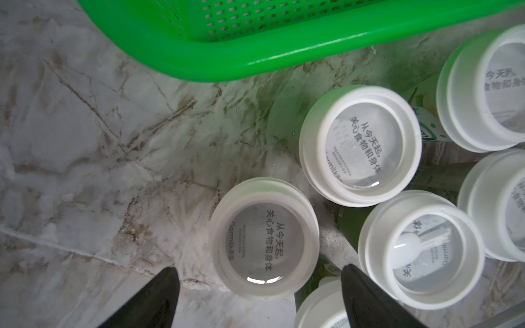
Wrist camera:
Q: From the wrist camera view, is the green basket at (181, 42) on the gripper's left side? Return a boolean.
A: true
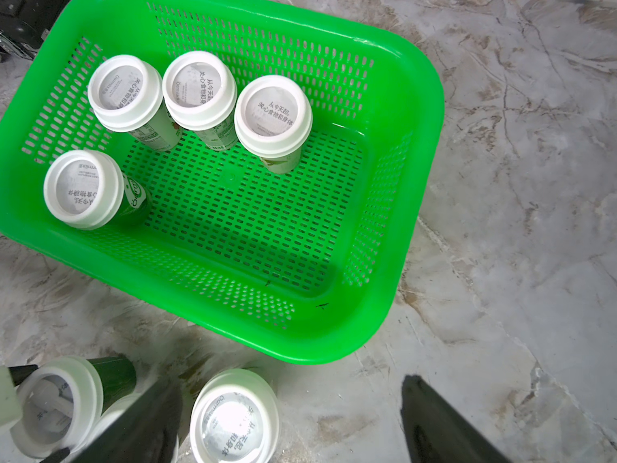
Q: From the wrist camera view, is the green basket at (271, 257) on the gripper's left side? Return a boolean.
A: true
